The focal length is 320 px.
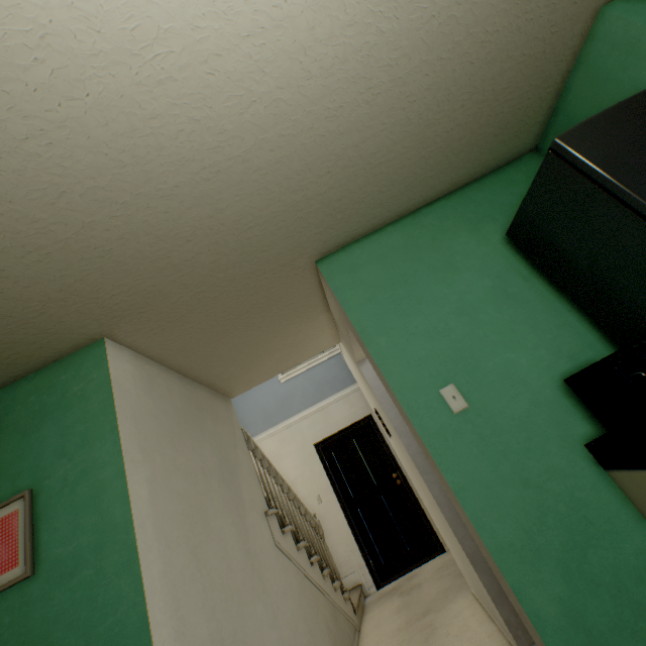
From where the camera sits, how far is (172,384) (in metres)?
2.27

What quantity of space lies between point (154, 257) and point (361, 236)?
3.99 ft

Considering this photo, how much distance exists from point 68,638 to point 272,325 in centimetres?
182

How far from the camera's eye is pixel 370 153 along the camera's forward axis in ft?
5.24

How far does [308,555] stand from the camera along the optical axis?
10.6 feet

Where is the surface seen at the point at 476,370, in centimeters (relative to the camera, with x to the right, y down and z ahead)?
(78, 24, 163)

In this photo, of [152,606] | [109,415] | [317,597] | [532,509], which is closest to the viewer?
[152,606]

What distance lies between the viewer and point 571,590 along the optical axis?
4.04 ft

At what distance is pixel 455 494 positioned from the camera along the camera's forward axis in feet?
4.67

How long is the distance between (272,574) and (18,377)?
2.04m

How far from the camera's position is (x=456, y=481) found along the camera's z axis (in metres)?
1.44

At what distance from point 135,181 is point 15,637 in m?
1.83

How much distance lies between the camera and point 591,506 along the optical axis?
1.33 metres

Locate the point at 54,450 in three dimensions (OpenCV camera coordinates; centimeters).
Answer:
(-130, 62, 156)

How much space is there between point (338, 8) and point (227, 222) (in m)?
0.90

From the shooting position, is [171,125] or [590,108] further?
[590,108]

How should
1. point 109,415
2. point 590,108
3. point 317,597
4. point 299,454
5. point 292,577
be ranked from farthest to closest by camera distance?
point 299,454, point 317,597, point 292,577, point 590,108, point 109,415

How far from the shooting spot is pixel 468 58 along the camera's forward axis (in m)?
1.42

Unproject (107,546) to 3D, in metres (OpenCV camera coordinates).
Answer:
(-0.89, 0.93, 1.34)

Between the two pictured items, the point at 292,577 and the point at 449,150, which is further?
the point at 292,577

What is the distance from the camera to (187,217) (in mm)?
1435

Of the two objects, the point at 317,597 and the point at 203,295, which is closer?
the point at 203,295

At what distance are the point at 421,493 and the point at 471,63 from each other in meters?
3.23
